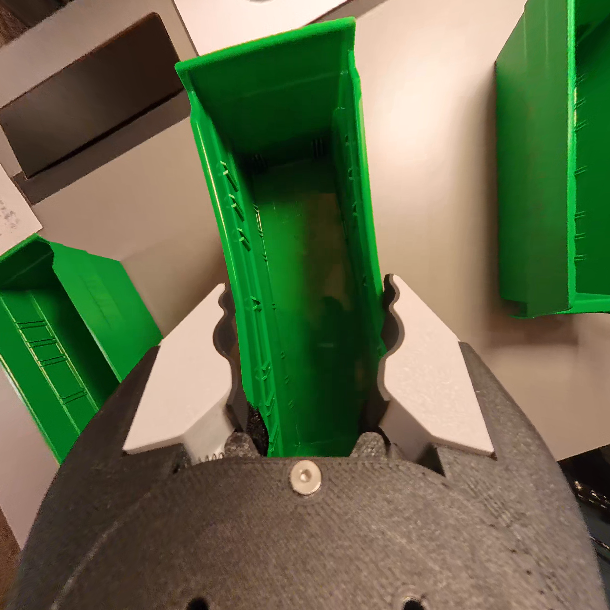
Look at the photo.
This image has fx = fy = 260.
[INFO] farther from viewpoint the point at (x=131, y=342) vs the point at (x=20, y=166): the point at (x=20, y=166)
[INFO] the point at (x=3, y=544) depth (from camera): 144 cm
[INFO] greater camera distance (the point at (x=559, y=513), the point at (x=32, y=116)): the point at (x=32, y=116)
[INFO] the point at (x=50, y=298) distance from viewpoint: 31 cm
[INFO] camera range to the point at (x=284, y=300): 22 cm
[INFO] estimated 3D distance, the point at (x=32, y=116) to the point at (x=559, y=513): 57 cm
